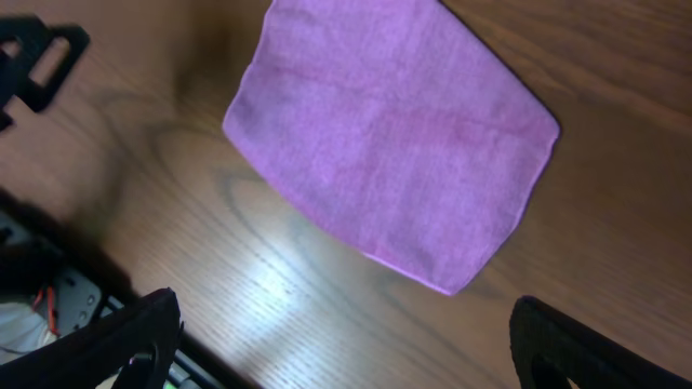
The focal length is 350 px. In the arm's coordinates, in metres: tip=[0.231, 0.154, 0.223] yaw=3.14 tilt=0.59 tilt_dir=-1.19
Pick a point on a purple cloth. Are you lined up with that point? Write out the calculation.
Purple cloth: at (385, 123)
Where the gripper would land: (405, 259)
Gap right in the image ≈ -0.016 m
Gap up in the image ≈ 0.126 m
Image right, in the arm's axes = (cos(yaw), sin(yaw)) = (cos(3.14), sin(3.14)) = (-1.000, 0.002)
Image up, in the arm's axes = (-sin(yaw), cos(yaw)) = (-0.002, -1.000)
Move = gap right × image right + gap up × image up = -0.016 × (-1.000, 0.002) + 0.126 × (-0.002, -1.000) = (0.016, -0.126) m
Target = tip + move = (0.231, 0.154) + (0.016, -0.126) = (0.247, 0.028) m
Distance to move = √(0.016² + (-0.126)²) = 0.127 m
Lined up (within 0.02 m)? 0.127 ≥ 0.02, so no
